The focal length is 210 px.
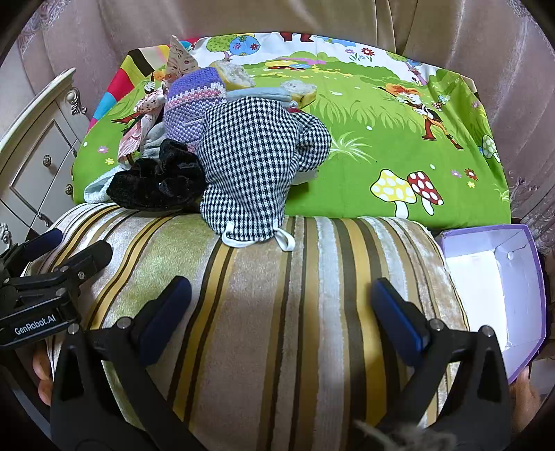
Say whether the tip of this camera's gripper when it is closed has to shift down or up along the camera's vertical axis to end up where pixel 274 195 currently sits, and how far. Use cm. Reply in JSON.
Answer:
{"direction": "up", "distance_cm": 4.9}

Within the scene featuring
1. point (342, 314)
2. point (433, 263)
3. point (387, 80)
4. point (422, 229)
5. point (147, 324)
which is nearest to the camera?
point (147, 324)

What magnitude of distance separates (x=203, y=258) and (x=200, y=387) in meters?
0.077

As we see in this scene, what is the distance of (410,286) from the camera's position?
11.1 cm

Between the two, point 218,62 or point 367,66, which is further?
point 367,66

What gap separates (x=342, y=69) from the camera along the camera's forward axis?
46.2 cm

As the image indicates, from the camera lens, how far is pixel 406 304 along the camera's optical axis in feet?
0.260

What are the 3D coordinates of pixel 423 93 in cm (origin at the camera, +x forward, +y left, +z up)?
(41.8, -39.4, 33.9)

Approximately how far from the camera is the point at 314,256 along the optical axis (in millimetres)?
125

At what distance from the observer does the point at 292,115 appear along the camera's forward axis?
154 millimetres

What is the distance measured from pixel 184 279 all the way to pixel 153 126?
0.717 ft

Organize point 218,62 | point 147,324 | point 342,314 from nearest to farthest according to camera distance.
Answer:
point 147,324
point 342,314
point 218,62

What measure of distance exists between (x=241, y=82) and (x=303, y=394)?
314 mm

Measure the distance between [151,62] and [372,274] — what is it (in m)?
0.634

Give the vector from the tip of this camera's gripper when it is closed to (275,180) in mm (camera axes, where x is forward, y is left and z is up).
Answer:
(1, 4, 58)

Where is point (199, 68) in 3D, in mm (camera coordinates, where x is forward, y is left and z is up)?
(199, 98, 178)

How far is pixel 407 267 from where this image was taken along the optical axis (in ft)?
0.402

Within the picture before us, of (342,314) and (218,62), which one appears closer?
(342,314)

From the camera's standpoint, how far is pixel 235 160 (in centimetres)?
13.5

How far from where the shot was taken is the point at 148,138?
0.215 m

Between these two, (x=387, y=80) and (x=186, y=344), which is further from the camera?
(x=387, y=80)

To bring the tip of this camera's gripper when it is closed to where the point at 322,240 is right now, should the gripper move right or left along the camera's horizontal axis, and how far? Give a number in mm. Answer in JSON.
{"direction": "right", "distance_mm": 26}

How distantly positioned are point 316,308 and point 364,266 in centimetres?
4.3

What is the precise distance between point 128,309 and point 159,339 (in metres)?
0.039

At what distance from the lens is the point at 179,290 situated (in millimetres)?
92

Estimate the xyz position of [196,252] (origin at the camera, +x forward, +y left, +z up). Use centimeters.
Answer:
(12.7, 5.3, -2.3)

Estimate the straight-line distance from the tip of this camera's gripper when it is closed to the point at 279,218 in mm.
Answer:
35
